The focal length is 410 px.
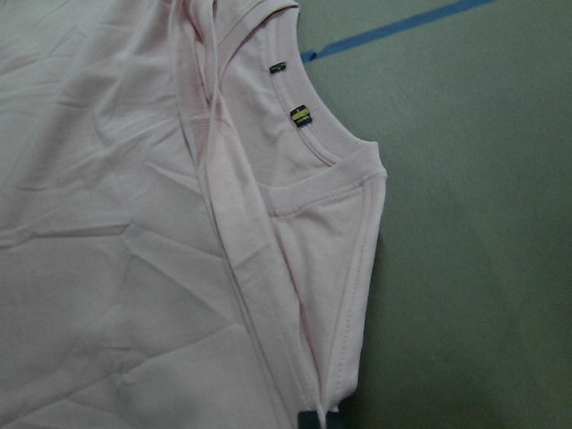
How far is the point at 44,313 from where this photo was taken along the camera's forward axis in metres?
0.262

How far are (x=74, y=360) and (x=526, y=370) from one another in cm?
24.9

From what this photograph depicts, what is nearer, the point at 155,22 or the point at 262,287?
the point at 262,287

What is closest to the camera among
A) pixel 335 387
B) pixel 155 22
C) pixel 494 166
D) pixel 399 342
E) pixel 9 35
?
pixel 335 387

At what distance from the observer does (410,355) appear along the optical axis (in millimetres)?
215

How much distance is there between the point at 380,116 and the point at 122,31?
0.228 metres

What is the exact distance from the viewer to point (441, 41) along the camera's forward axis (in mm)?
283

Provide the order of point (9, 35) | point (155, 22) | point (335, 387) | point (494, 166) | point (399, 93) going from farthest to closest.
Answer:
point (9, 35) > point (155, 22) > point (399, 93) > point (494, 166) > point (335, 387)

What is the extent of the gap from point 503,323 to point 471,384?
0.035m

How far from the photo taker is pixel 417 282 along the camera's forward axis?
227 mm

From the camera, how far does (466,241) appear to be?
231 millimetres

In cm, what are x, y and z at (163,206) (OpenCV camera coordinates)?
(-8.2, -0.5, 27.2)

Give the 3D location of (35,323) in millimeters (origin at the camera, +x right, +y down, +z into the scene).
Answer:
(-159, 70, 261)

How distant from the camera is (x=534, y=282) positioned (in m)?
0.216

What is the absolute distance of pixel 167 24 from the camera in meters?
0.333

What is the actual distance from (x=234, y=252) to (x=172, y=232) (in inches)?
1.84

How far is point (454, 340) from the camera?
0.214 meters

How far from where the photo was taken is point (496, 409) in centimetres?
19.9

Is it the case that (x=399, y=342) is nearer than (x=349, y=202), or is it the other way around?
(x=399, y=342)

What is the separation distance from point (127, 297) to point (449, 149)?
8.58 inches

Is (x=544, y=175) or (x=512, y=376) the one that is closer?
(x=512, y=376)

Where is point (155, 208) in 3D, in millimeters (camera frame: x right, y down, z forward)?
(-87, -3, 273)

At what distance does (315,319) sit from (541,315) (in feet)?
0.378
